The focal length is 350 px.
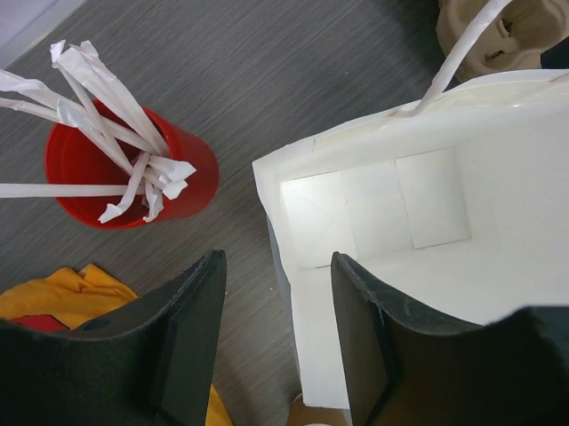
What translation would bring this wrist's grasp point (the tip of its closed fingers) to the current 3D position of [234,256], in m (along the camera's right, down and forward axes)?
(-0.059, 0.032, 0.277)

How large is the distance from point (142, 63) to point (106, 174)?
167 mm

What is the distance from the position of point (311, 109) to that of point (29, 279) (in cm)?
41.4

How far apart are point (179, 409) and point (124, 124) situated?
28.2cm

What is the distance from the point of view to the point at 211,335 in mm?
115

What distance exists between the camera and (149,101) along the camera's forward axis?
42.2cm

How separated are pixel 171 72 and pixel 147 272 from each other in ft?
0.808

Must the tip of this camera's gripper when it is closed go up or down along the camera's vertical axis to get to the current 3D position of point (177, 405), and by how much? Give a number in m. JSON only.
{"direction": "down", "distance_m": 0.026}

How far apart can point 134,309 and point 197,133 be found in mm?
366

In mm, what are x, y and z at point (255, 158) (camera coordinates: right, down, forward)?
(-36, -68, 420)

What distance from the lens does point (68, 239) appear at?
1.427 ft

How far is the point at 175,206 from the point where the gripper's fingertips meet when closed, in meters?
0.185

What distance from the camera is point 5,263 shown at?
1.446ft

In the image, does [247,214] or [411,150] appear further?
[247,214]

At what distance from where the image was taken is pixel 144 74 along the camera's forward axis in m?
0.421

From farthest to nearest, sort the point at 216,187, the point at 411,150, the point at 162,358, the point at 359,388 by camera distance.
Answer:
the point at 216,187
the point at 411,150
the point at 359,388
the point at 162,358

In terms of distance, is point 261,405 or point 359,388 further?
point 261,405

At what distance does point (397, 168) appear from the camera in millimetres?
412

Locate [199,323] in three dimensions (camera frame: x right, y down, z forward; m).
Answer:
(-0.024, 0.031, 0.099)

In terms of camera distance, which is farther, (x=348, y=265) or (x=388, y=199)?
(x=388, y=199)

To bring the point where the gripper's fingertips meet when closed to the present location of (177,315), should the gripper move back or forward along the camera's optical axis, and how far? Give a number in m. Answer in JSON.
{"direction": "back", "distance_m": 0.070}

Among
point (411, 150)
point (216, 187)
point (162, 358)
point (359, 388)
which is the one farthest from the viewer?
point (216, 187)

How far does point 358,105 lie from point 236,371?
35.8cm

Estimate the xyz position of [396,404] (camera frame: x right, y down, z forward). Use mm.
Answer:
(22, 38, 70)

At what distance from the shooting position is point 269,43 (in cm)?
41.2

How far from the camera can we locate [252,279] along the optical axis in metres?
0.427

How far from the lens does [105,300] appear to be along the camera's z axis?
394 millimetres
